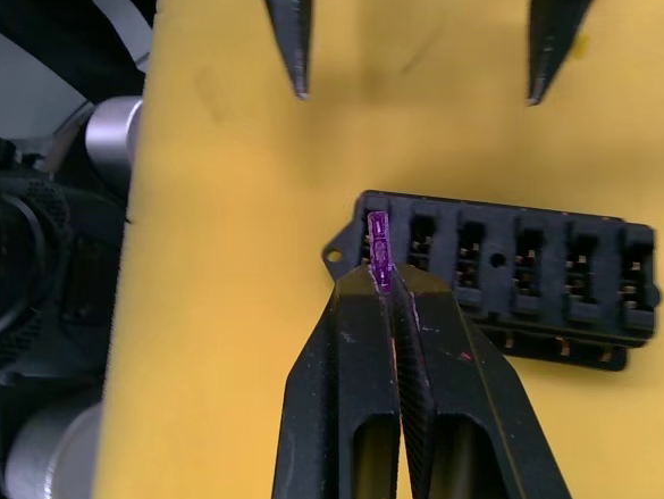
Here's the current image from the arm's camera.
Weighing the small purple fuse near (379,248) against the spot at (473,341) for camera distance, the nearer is the spot at (473,341).
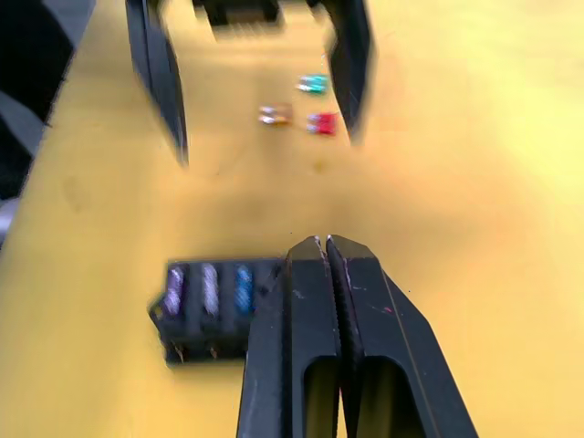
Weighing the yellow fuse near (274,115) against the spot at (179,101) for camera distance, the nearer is the spot at (179,101).
